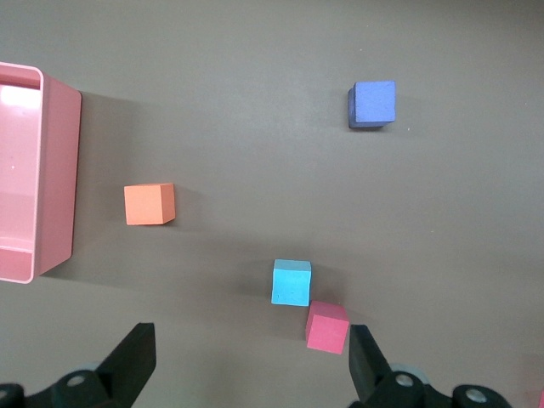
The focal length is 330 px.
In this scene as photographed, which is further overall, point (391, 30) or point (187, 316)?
point (187, 316)

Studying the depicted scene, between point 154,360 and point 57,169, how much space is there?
496 mm

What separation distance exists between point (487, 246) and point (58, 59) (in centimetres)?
80.6

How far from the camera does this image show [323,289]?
587mm

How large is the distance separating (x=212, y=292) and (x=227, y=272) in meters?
0.047

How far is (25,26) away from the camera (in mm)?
556

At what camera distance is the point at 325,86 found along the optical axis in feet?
1.785

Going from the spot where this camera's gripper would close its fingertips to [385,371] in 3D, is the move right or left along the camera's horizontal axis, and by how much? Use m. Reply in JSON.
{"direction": "right", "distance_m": 0.049}

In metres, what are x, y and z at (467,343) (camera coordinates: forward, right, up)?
(0.588, 0.348, -0.245)

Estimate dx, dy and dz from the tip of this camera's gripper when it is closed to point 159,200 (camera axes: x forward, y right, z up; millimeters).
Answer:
(350, -170, 74)

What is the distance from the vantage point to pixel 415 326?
1.931 ft

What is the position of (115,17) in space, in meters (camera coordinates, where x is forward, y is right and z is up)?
(0.547, -0.267, 0.319)

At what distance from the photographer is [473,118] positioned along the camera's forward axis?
1.770ft

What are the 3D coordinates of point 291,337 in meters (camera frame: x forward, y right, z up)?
(0.601, 0.032, -0.238)

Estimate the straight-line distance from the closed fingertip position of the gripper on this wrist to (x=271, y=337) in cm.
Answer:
47.2

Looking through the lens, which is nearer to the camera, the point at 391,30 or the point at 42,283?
the point at 391,30

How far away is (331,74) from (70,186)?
1.598 feet

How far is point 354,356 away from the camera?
14.4cm

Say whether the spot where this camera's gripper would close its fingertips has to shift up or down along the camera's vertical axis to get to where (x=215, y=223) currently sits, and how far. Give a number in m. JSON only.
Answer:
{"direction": "up", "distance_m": 0.034}

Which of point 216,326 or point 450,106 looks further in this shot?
point 216,326

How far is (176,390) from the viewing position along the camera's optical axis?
2.050ft

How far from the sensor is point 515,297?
1.882ft

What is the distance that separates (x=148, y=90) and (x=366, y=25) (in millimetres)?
378

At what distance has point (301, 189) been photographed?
0.567 m

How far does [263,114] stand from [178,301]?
1.209 feet
